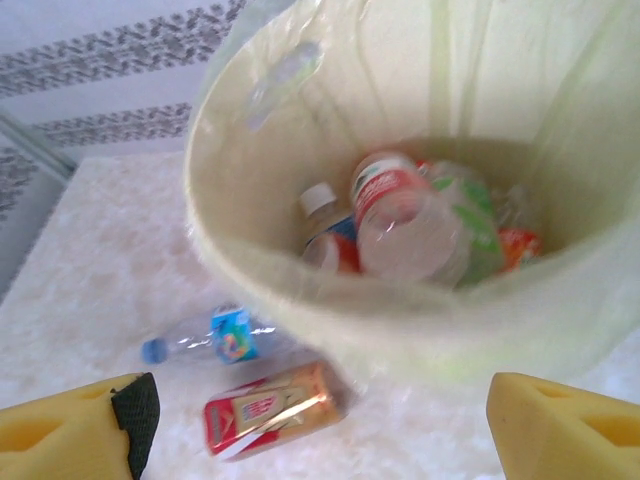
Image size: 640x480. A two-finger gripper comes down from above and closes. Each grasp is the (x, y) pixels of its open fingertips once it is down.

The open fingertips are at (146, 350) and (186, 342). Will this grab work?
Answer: Yes

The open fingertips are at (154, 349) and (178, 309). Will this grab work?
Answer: No

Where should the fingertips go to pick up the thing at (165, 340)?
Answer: [[152, 384], [174, 321]]

